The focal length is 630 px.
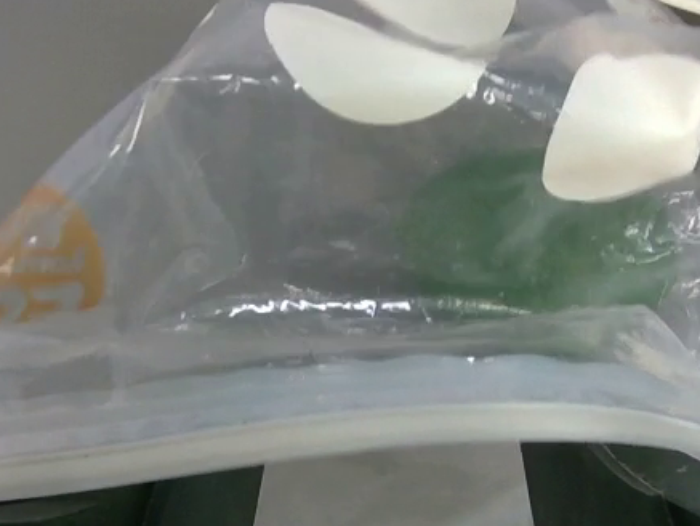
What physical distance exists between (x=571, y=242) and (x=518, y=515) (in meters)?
0.147

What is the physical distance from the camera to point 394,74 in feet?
0.313

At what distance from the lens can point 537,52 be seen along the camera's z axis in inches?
3.82

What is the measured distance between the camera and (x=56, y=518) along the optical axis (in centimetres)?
6.2

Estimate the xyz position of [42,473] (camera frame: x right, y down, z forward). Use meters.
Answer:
(-0.038, 0.026, 0.078)

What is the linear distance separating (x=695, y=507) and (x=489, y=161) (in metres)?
0.056

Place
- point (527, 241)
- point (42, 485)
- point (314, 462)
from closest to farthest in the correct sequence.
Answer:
point (42, 485)
point (527, 241)
point (314, 462)

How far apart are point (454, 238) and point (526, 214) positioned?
0.042ft

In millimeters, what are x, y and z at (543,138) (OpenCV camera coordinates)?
(29, -19, 93)

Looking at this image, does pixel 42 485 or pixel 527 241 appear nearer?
pixel 42 485

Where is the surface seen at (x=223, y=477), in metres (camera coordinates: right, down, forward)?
(-0.023, 0.038, 0.112)

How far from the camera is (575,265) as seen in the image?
10.6 centimetres

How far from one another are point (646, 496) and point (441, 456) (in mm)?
151

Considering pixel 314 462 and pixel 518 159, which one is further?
pixel 314 462

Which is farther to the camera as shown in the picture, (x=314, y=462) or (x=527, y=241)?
(x=314, y=462)

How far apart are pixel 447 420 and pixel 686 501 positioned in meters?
0.029

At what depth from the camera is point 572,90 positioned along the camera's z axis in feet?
0.302

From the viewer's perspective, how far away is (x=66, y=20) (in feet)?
0.773

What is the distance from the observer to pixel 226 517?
112 mm

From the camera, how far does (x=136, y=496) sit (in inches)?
3.09

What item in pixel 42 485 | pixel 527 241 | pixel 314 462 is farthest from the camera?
pixel 314 462

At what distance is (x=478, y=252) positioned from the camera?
4.21 inches

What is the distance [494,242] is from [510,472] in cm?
14.1
